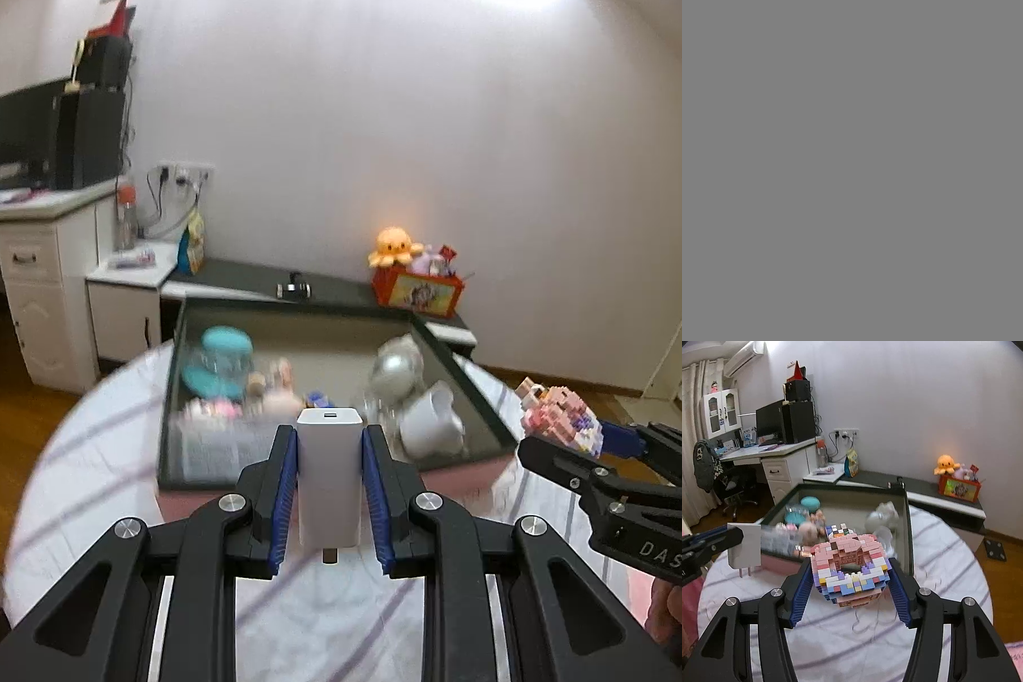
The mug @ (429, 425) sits 273 millimetres from the camera.
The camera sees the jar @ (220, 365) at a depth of 307 millimetres.
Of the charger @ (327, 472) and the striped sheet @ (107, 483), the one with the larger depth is the striped sheet.
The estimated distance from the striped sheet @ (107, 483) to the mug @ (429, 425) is 254 millimetres.
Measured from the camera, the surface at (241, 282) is 1212 millimetres away.
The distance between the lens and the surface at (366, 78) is 1042 millimetres.
